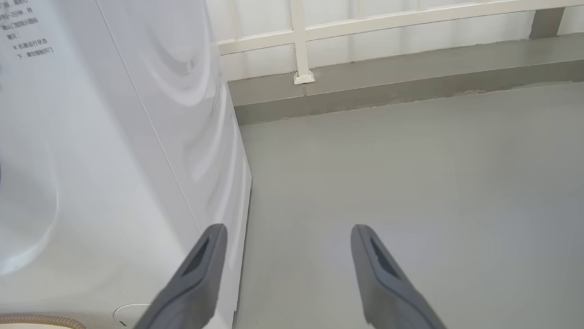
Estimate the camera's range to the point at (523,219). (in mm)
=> About 552 mm
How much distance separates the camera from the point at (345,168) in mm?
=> About 750 mm
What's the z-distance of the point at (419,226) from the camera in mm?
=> About 575 mm
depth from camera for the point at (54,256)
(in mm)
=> About 324 mm
